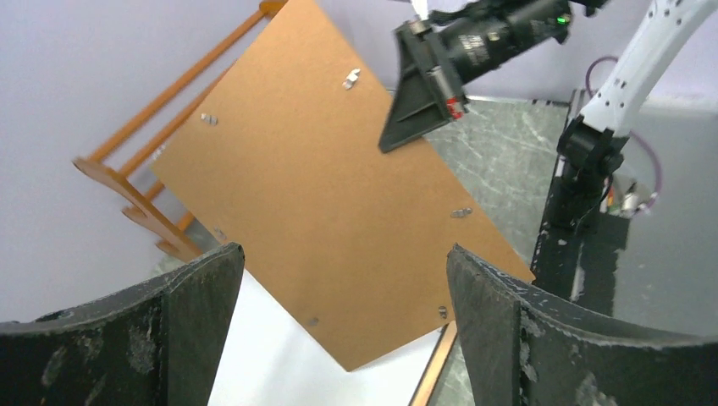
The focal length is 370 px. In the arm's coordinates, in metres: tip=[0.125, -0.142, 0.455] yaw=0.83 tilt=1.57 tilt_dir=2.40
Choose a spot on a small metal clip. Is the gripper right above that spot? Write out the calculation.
Small metal clip: at (352, 76)
Where the gripper would land: below the image
Offset right in the image ~ -0.020 m
Offset up in the image ~ 0.254 m
Image right, in the arm's axes = (cos(yaw), sin(yaw)) = (cos(0.83), sin(0.83)) = (0.675, 0.738)
Image up, in the arm's axes = (-sin(yaw), cos(yaw)) = (-0.738, 0.675)
Move = offset right * image right + offset up * image up = -0.020 * (0.675, 0.738) + 0.254 * (-0.738, 0.675) = (-0.201, 0.157) m
Target = tip + move = (0.125, -0.142) + (-0.201, 0.157) = (-0.076, 0.015) m
Length of the move = sqrt((-0.201)**2 + 0.157**2) = 0.255 m
Lined up (within 0.02 m)? 0.255 >= 0.02, so no
